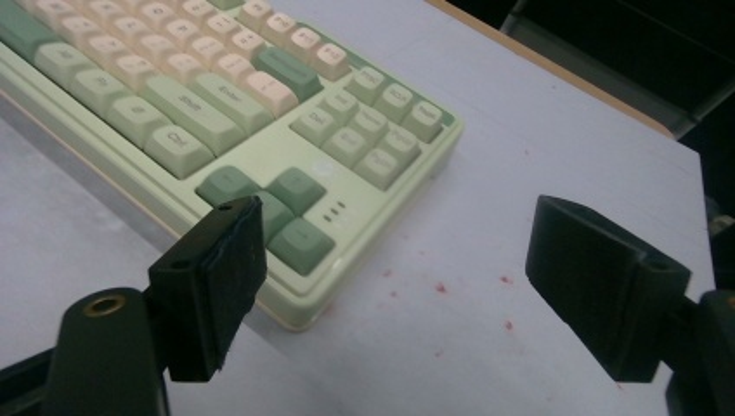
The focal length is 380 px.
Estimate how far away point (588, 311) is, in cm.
8.0
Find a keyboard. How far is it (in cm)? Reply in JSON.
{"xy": [215, 104], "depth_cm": 17.5}
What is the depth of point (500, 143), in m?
0.280
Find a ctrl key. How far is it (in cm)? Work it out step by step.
Position in the image: (174, 149)
Endpoints: (154, 132), (197, 167)
Size in the image = √((197 - 154)² + (167 - 132)²) = 55 px
Physical size ≈ 2.2 cm
Distance from the camera = focal length × physical size / size in the image = 380 × 2.2 / 55 = 15.2 cm
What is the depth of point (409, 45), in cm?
33.6
